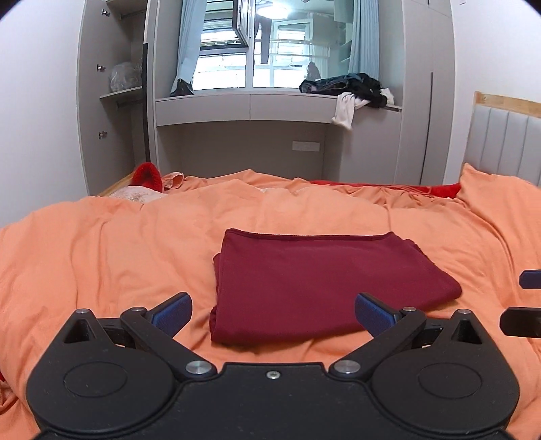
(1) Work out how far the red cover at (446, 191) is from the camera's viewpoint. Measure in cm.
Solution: 131.6 cm
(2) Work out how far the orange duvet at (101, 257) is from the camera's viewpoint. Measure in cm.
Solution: 46.9 cm
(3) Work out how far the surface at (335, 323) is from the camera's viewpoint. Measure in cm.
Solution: 31.8 cm
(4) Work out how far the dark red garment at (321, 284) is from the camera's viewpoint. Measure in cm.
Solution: 40.3 cm
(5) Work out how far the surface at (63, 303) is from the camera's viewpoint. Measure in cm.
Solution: 31.2 cm
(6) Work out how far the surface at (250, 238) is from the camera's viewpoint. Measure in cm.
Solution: 52.2 cm
